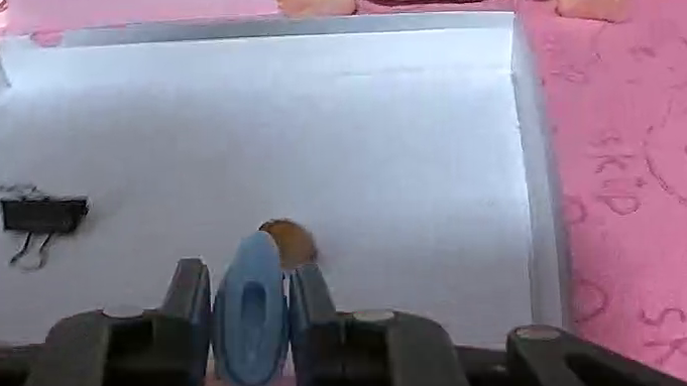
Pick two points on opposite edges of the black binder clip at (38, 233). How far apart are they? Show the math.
Physical size ≈ 3.2 cm
Endpoints: (31, 269), (46, 195)
Size in pixels = √((46 − 31)² + (269 − 195)²) = 76 px
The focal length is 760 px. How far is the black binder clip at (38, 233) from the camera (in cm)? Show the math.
Depth = focal length × physical size ÷ size in pixels = 760 × 3.2 ÷ 76 = 32.0 cm
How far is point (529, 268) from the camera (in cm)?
24.9
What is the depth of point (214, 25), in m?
0.408
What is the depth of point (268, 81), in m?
0.394
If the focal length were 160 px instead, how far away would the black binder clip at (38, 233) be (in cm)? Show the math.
Depth = focal length × physical size ÷ size in pixels = 160 × 3.2 ÷ 76 = 6.7 cm
